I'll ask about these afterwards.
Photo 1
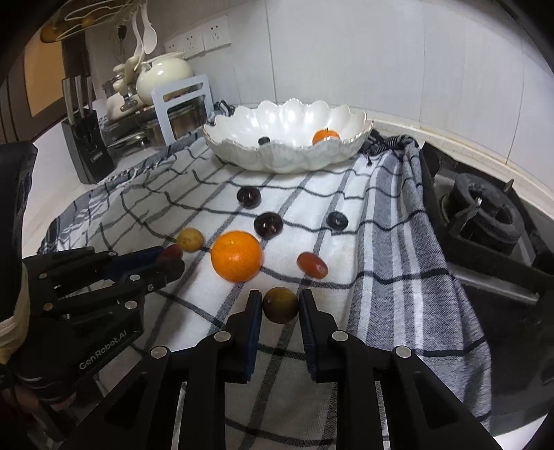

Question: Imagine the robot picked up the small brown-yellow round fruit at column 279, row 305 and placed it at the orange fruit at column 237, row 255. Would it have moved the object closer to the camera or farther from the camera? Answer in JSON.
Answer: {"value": "farther"}

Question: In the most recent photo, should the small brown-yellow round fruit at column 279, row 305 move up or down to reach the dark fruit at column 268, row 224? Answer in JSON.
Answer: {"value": "up"}

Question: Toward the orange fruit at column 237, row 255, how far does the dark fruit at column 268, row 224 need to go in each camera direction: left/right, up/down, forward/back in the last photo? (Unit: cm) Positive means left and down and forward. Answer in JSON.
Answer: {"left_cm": 2.2, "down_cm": 2.7, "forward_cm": -3.9}

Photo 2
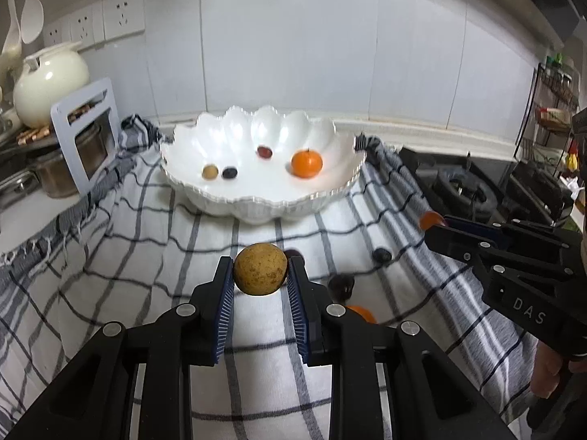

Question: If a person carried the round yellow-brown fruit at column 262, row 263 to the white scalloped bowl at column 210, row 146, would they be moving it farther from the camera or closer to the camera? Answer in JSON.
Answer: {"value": "farther"}

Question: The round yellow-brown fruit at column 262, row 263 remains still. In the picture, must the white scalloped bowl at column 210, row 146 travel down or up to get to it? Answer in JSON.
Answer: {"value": "down"}

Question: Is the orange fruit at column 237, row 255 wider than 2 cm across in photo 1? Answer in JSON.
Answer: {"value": true}

